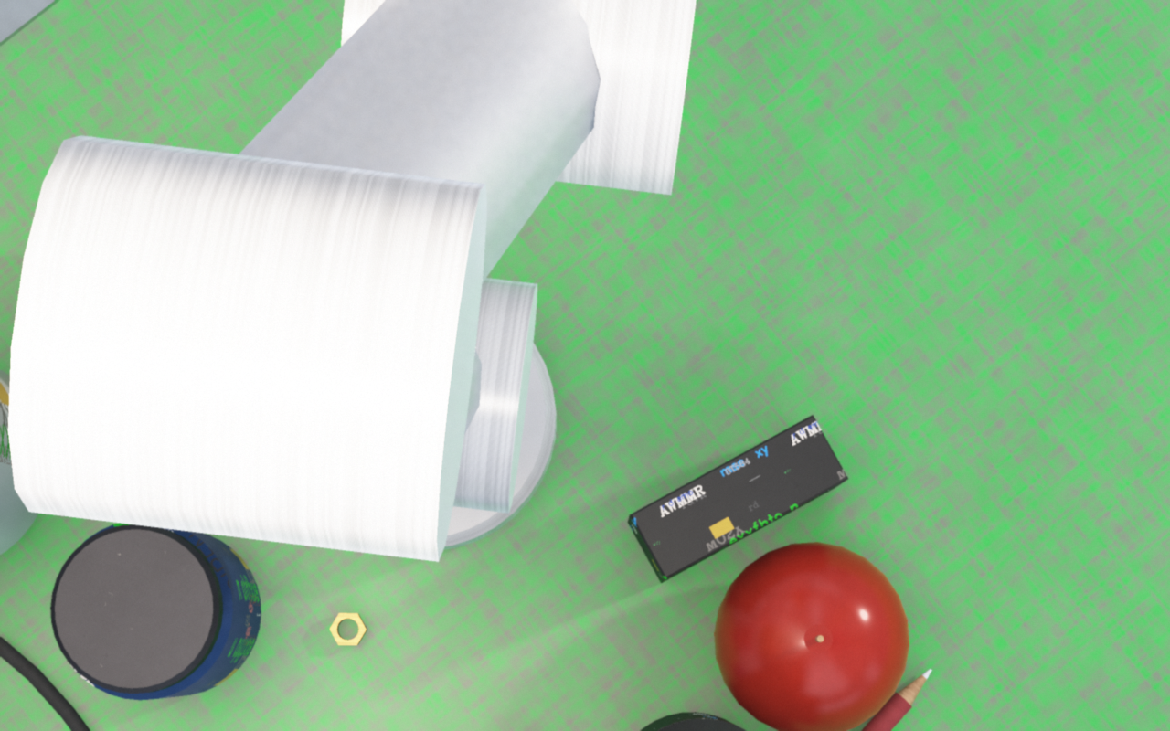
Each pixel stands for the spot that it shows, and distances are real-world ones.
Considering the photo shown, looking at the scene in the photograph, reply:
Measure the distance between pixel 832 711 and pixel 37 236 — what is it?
0.586 m

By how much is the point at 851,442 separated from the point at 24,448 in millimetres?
632

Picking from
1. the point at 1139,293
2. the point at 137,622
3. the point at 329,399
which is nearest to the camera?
the point at 329,399

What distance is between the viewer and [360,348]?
566 mm

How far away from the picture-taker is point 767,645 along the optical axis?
109.2cm

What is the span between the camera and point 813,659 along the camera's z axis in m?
1.088

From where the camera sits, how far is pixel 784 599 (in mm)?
1094

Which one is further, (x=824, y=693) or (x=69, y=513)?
(x=824, y=693)

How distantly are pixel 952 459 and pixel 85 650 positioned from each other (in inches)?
14.24

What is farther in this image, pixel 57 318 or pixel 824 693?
pixel 824 693

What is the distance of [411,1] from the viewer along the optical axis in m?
0.691

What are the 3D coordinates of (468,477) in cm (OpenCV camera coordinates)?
(-4.0, 3.8, 96.9)

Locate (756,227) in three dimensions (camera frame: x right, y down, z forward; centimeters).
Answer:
(7.1, -5.7, 117.6)

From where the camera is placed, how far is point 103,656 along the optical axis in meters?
1.041

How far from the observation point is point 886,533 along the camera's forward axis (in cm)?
116.3

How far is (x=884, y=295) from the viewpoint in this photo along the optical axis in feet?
3.847

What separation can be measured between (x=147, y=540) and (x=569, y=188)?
0.245 meters

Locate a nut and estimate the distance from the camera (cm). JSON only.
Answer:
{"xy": [337, 622], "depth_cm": 115.3}
